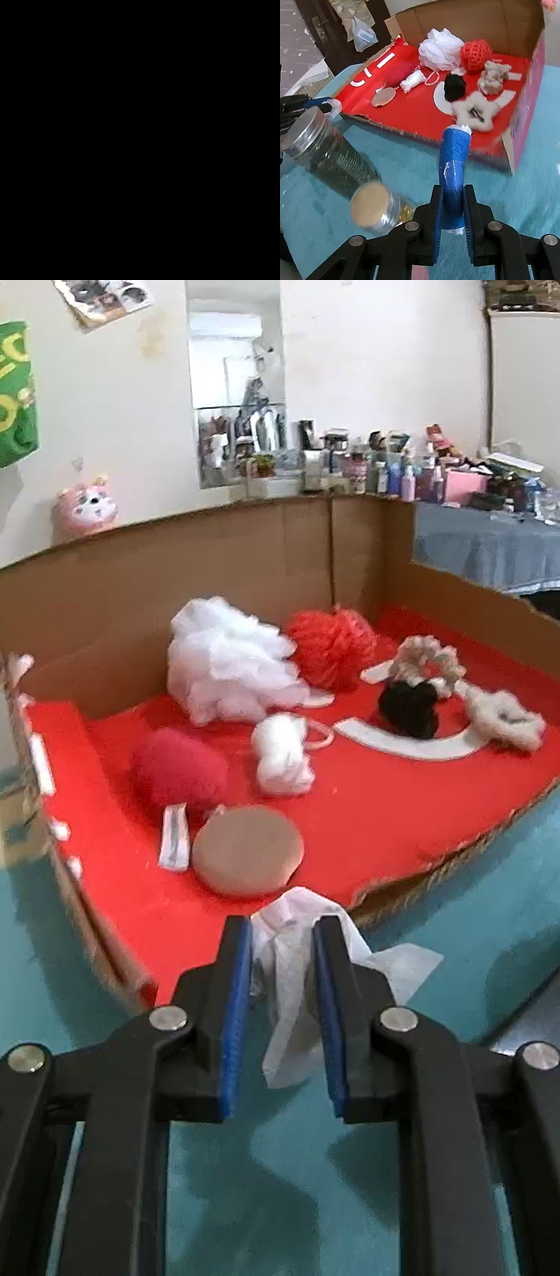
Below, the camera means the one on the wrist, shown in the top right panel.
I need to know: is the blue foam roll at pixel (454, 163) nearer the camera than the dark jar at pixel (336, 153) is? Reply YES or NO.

YES

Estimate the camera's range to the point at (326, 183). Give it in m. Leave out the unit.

0.181

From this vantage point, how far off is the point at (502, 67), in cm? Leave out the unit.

24.3

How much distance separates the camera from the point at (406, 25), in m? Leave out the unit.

0.398

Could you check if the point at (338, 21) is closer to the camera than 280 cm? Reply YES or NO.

YES

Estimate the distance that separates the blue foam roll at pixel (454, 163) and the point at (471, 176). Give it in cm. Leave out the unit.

8.0

